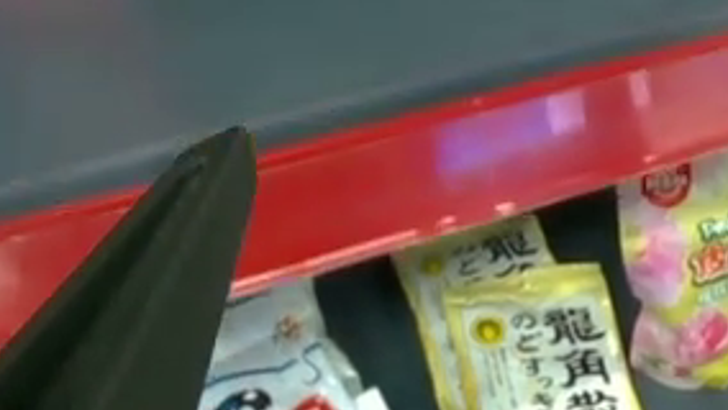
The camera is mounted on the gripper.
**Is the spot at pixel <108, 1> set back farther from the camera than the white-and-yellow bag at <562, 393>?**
No

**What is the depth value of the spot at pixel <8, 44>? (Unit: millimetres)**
Depth: 307 millimetres.

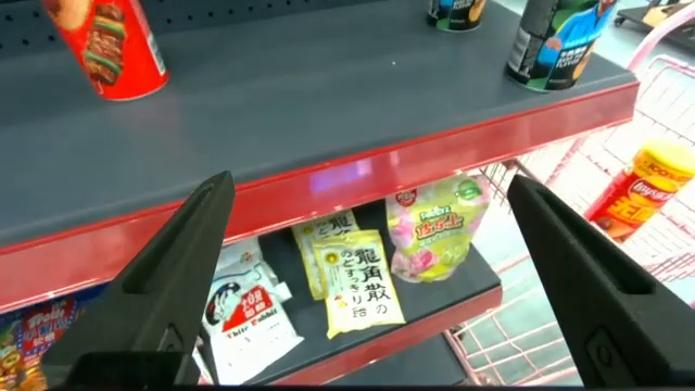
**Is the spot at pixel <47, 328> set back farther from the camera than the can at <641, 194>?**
Yes

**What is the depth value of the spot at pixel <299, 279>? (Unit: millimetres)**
Depth: 654 millimetres.

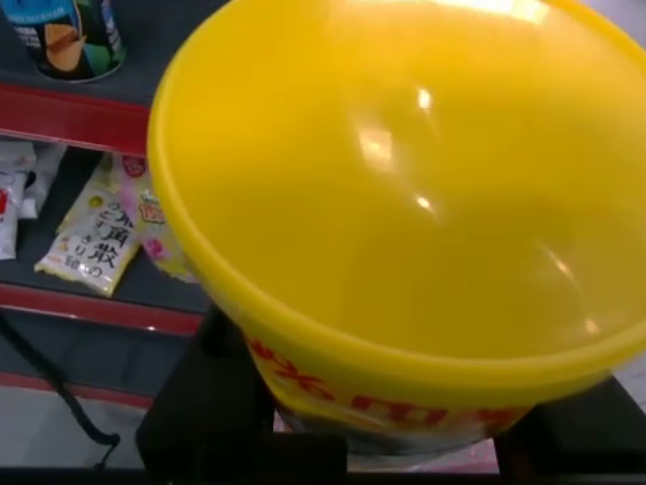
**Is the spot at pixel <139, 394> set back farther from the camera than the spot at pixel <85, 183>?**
Yes

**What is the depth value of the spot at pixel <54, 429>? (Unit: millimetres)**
Depth: 1042 millimetres.

